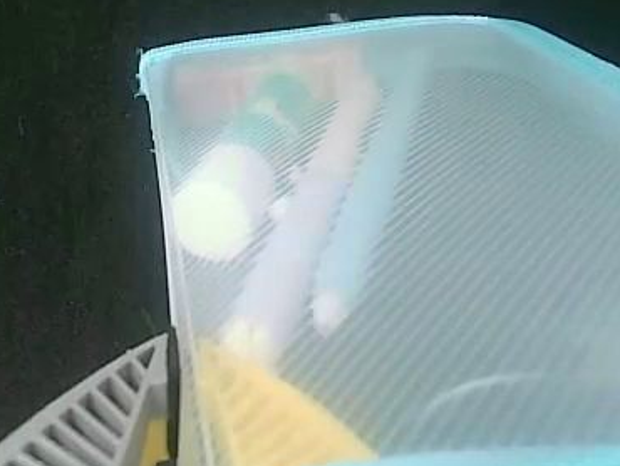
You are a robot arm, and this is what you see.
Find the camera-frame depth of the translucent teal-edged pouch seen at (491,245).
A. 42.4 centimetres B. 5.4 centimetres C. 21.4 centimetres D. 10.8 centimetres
C.
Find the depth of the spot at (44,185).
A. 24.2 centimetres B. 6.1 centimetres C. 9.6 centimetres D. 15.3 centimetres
A.
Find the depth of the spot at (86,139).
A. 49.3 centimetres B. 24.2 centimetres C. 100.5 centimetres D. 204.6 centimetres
B.
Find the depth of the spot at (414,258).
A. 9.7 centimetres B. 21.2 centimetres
B.
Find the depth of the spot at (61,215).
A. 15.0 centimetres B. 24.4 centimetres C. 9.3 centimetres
B.
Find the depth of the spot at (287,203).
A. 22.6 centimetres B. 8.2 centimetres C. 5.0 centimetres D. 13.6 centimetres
A.
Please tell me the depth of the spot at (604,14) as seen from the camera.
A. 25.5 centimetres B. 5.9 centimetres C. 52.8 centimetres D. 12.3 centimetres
A.
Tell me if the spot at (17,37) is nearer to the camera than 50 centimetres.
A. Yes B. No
A.
